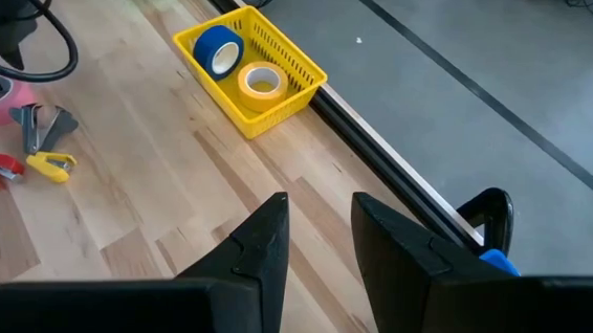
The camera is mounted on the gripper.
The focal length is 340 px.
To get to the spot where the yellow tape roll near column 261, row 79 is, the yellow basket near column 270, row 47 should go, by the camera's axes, 1.2 centimeters to the left, 4.1 centimeters down and 0.4 centimeters back.
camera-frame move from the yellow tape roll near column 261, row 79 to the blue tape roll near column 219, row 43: 4.4 centimeters to the left, 3.2 centimeters up and 4.2 centimeters back
